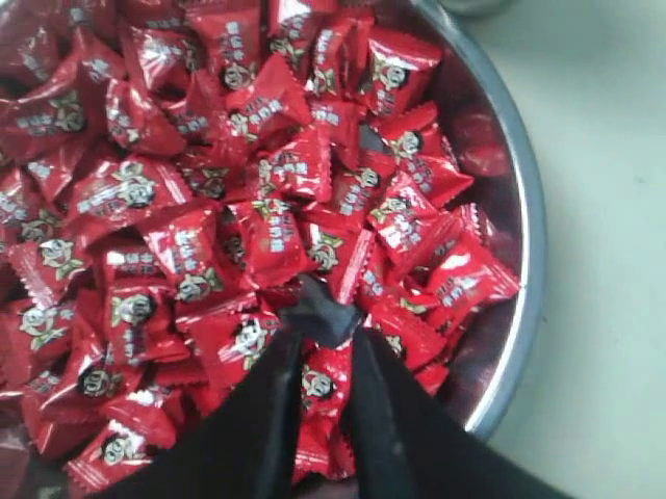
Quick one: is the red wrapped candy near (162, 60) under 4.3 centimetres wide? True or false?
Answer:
true
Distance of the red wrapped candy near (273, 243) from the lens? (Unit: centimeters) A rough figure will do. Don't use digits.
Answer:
eighteen centimetres
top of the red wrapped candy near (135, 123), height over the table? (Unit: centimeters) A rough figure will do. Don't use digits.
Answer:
two centimetres
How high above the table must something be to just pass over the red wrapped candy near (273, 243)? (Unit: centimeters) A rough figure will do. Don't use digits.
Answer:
two centimetres
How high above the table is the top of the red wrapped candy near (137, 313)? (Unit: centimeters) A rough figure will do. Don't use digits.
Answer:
two centimetres
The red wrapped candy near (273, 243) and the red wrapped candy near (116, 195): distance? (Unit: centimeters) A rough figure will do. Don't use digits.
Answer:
six centimetres
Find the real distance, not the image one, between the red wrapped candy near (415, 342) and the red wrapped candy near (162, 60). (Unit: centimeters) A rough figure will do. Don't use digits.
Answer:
fifteen centimetres
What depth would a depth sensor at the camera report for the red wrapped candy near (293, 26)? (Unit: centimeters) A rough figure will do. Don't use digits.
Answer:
twenty-one centimetres
